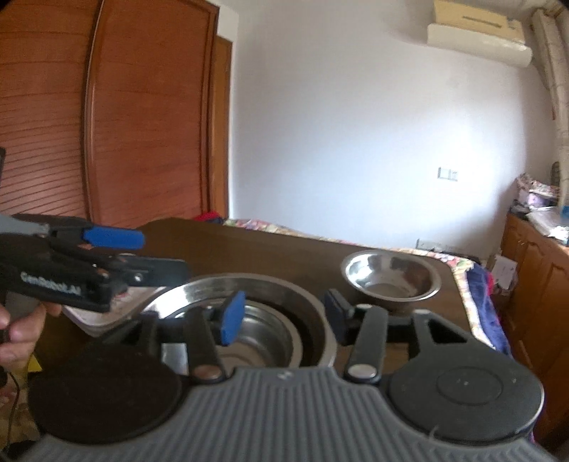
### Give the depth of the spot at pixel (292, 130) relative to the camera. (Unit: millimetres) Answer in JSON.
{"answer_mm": 2024}

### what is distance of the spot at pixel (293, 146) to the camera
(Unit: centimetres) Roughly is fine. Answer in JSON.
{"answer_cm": 206}

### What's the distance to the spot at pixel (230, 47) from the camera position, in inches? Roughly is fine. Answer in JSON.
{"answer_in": 74}

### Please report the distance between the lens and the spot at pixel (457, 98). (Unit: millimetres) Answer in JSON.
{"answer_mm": 1408}

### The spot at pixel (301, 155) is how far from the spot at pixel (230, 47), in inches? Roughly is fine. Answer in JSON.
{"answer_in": 48}

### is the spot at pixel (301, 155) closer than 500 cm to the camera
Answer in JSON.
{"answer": true}

